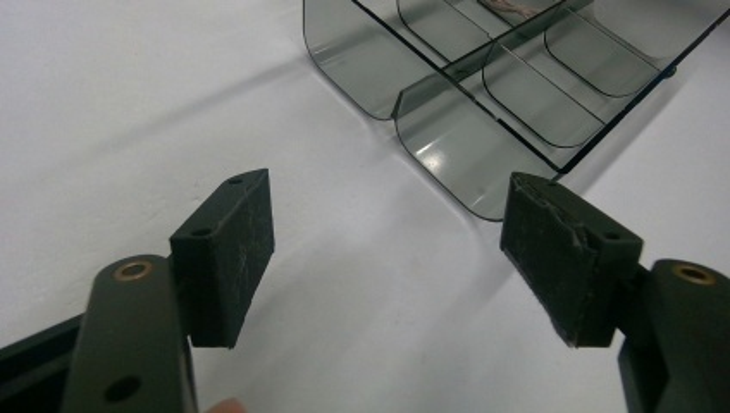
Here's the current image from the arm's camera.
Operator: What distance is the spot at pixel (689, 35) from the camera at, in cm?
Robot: around 20.4 centimeters
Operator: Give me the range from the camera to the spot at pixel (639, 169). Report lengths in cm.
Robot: around 18.6 centimeters
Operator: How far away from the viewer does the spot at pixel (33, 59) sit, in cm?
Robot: around 15.2 centimeters
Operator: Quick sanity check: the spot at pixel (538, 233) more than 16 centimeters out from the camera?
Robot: no
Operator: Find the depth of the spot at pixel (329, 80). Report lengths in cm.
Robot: around 17.4 centimeters
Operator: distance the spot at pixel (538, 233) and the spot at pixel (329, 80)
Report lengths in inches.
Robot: around 4.8 inches
